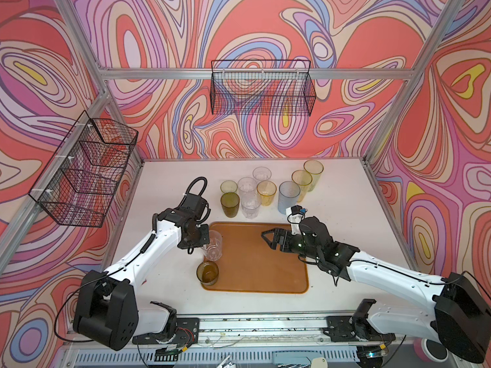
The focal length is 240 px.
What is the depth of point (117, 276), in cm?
43.5
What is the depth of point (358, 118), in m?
1.10
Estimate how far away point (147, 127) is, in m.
1.12
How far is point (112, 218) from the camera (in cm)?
102.9
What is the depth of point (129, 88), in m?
0.96
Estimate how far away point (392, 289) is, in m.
0.51
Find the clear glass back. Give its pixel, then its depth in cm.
(260, 173), 112.5 cm
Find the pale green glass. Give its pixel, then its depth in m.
(226, 186), 1.038 m
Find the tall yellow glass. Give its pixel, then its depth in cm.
(303, 178), 104.3 cm
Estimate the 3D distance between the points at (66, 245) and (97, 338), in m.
0.48
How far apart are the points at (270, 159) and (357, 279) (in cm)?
79.5
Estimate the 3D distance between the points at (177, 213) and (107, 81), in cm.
67.7
